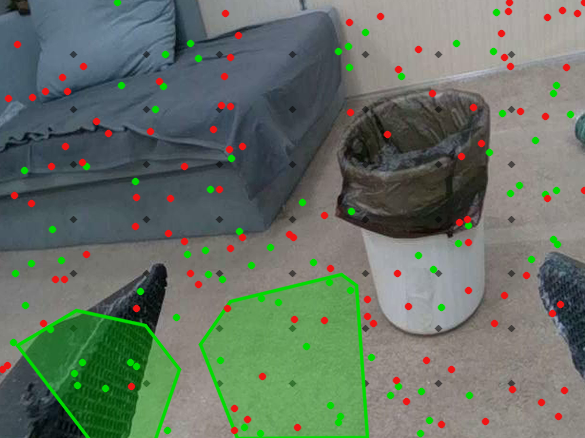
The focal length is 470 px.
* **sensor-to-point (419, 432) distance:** 591 mm
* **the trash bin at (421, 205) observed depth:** 660 mm
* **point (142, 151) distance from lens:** 1195 mm
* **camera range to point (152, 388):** 847 mm
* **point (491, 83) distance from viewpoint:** 1431 mm
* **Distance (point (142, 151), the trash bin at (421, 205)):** 785 mm
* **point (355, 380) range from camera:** 696 mm
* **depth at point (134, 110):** 1225 mm
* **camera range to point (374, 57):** 1691 mm
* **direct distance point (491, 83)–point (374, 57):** 433 mm
